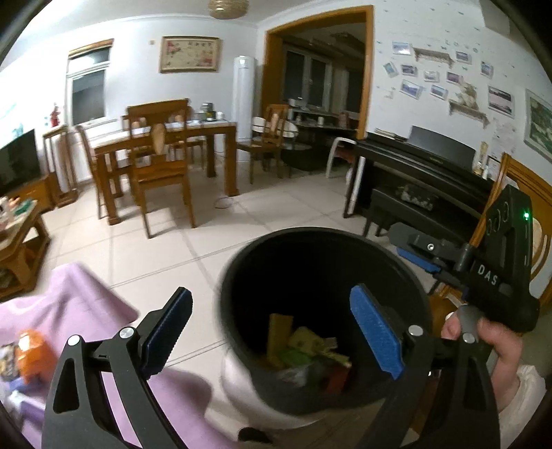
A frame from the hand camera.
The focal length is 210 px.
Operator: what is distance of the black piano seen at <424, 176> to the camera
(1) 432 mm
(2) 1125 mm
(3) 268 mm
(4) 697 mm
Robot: (2) 1125 mm
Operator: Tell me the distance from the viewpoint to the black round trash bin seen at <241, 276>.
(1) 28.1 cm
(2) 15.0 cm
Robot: (1) 28.1 cm
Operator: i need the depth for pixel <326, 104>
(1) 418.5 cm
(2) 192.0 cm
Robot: (1) 418.5 cm
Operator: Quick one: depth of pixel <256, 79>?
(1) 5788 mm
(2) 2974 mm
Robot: (2) 2974 mm
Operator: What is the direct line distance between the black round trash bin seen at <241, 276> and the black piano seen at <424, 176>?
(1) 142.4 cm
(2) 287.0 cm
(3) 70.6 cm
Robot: (1) 142.4 cm
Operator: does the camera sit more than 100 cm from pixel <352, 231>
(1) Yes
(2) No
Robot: (1) Yes
